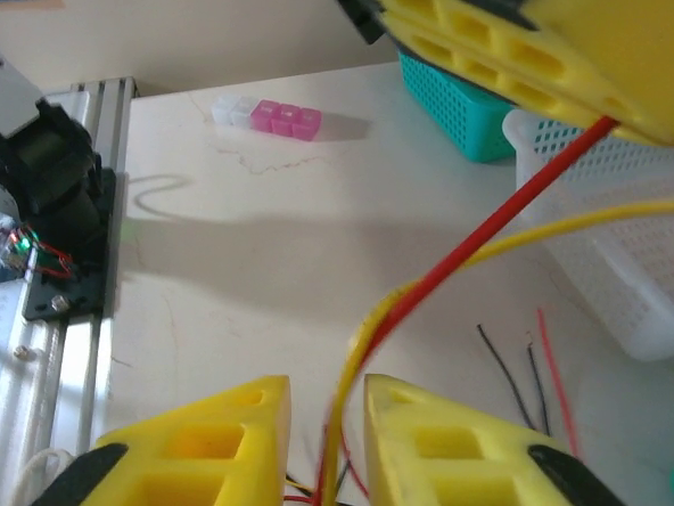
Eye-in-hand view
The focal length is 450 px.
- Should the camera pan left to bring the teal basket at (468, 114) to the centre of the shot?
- No.
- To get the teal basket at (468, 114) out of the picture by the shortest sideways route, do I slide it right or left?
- Right.
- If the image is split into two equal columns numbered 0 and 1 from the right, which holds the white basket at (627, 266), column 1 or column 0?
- Column 0.
